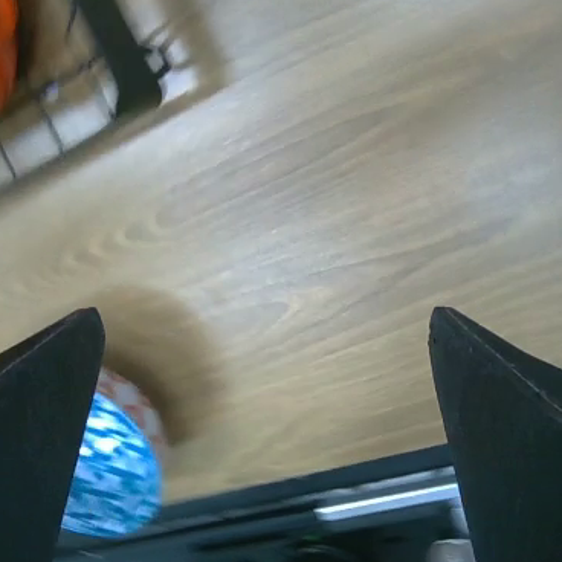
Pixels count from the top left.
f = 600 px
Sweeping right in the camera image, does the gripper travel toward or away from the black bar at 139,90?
away from
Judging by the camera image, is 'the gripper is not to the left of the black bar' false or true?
true
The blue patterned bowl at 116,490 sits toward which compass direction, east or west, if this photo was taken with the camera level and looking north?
west
